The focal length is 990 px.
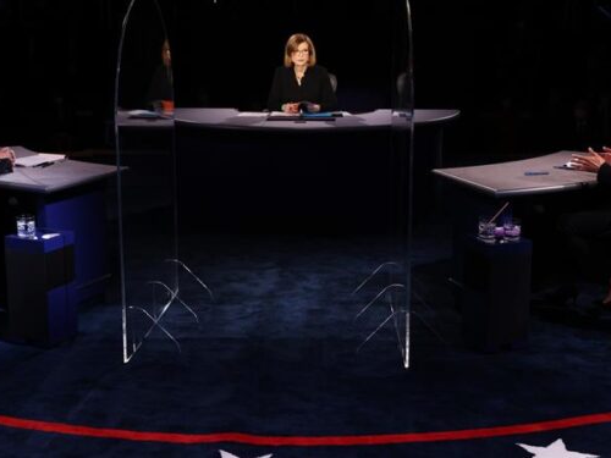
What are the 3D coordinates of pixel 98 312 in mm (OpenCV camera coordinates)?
(-1169, 469, 5568)

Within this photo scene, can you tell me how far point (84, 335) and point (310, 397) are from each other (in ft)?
4.85

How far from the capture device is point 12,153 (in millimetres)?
5576

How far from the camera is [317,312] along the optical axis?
557 cm

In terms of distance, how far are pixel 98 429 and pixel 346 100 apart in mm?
7674

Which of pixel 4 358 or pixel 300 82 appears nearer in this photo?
pixel 4 358

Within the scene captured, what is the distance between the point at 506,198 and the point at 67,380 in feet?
7.55

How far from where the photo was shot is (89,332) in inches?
204

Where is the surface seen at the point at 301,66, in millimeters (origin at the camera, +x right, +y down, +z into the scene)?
(-34, -1314, 7973)

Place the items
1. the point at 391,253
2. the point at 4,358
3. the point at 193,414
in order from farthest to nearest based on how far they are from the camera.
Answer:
the point at 391,253
the point at 4,358
the point at 193,414

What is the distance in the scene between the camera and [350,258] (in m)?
6.89

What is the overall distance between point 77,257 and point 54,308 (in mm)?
615

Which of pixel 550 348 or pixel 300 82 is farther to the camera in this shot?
pixel 300 82

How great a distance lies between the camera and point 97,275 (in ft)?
18.6

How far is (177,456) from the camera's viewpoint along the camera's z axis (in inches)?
144

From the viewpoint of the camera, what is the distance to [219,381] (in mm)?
4458

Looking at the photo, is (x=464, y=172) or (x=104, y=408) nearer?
(x=104, y=408)

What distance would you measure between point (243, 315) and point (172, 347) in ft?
2.09

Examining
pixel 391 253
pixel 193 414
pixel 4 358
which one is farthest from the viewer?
pixel 391 253

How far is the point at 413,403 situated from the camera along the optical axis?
4.19 meters

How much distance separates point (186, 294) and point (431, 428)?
7.78ft

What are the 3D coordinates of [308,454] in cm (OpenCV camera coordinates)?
(1, 84, 367)

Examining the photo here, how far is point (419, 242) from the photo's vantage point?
24.2 ft
